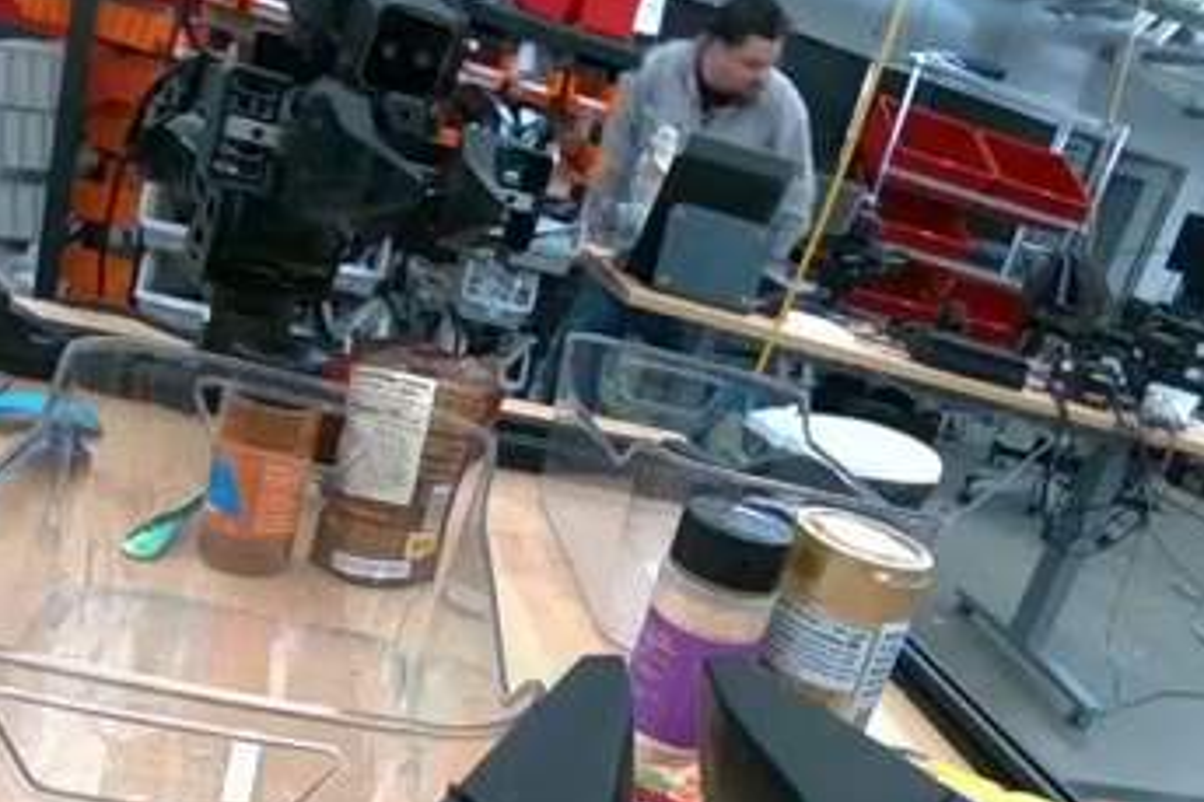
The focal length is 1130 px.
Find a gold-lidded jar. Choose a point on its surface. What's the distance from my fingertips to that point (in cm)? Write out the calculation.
Where the fingertips would meet: at (661, 696), depth ~ 10.9 cm
Gold-lidded jar: at (862, 569), depth ~ 43.6 cm
Ahead = object depth - fingertip depth = 43.6 - 10.9 = 32.7 cm
Right of the fingertips ~ 10.9 cm
Down from the fingertips ~ 0.7 cm
Total distance = sqrt(ahead**2 + right**2 + down**2) = sqrt(32.7**2 + 10.9**2 + 0.7**2) = 34.5 cm
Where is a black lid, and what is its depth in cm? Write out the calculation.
Position in the image: (736, 537)
Edge pixels: (681, 527), (784, 561)
Apparent span = sqrt((784 - 681)**2 + (561 - 527)**2) = 108 px
Physical span ~ 4.1 cm
Distance from the camera = focal length * physical span / apparent span = 1130 * 4.1 / 108 = 42.9 cm
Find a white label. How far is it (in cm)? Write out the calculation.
Position in the image: (393, 393)
Edge pixels: (370, 500), (396, 373)
Apparent span = sqrt((396 - 370)**2 + (500 - 373)**2) = 130 px
Physical span ~ 6.1 cm
Distance from the camera = focal length * physical span / apparent span = 1130 * 6.1 / 130 = 53.0 cm
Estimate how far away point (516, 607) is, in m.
0.58
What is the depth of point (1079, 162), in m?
5.15
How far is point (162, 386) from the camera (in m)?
0.50
